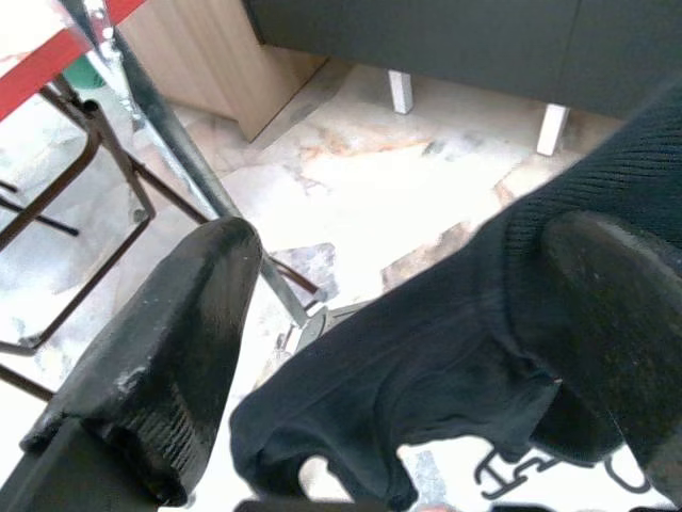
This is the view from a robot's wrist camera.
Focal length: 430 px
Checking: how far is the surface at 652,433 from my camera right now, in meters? 0.070 m
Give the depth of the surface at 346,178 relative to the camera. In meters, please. 1.104 m
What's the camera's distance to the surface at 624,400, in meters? 0.077 m
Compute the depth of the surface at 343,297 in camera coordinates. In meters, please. 0.934 m
